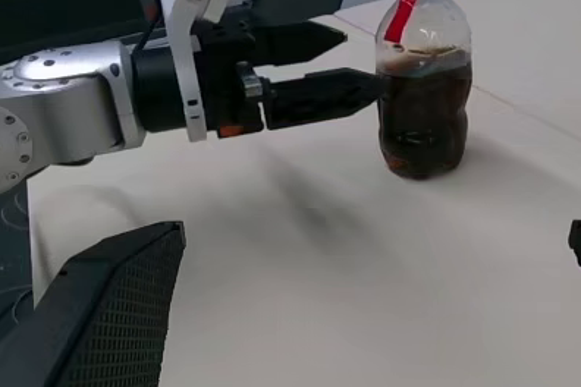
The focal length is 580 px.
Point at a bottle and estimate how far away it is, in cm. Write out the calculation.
Position in the image: (424, 37)
Endpoints: (377, 64), (469, 60)
Size in pixels = √((469 − 377)² + (64 − 60)²) = 92 px
True size ≈ 6.1 cm
Distance = focal length × true size / size in pixels = 580 × 6.1 / 92 = 38.5 cm
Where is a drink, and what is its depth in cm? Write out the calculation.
Position in the image: (421, 107)
Endpoints: (425, 54), (425, 178)
Size in pixels = 178 − 54 = 124 px
True size ≈ 8.8 cm
Distance = focal length × true size / size in pixels = 580 × 8.8 / 124 = 41.2 cm
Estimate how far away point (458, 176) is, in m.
0.412
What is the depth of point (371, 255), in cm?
35.4
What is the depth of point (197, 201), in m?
0.422
